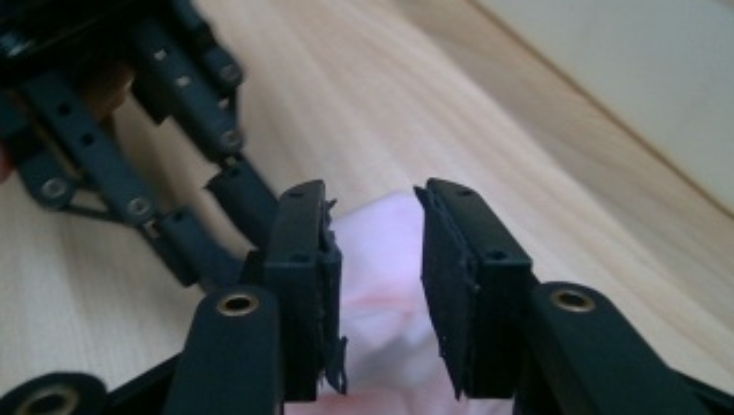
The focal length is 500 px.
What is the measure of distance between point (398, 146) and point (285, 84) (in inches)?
2.71

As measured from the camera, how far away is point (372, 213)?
19.6cm

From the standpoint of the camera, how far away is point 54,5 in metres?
0.132

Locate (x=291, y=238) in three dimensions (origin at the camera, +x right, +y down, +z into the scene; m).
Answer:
(-0.011, 0.004, 0.071)

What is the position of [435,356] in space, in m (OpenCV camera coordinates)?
(0.022, 0.048, 0.166)

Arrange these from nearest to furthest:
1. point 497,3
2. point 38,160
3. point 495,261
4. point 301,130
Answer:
point 495,261
point 38,160
point 301,130
point 497,3

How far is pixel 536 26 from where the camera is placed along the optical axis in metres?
0.256

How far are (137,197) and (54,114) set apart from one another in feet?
0.105

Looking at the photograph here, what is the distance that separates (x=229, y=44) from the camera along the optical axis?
26.6 centimetres

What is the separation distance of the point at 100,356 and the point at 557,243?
0.172m

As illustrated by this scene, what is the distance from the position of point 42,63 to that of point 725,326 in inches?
9.34

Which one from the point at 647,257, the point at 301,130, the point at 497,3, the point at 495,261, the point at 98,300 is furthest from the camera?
the point at 497,3

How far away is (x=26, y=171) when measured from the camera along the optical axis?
0.130m

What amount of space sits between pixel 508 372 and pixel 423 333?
0.322 ft

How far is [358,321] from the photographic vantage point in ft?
0.552

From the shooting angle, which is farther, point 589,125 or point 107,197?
point 589,125

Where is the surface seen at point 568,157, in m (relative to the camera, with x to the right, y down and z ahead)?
(0.089, -0.022, 0.227)

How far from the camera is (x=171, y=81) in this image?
0.154 m

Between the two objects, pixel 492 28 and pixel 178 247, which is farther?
pixel 492 28

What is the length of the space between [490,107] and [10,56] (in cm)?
19.5

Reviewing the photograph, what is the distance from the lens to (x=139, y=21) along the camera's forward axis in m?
0.148

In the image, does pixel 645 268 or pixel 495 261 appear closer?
pixel 495 261

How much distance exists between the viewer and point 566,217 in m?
0.208
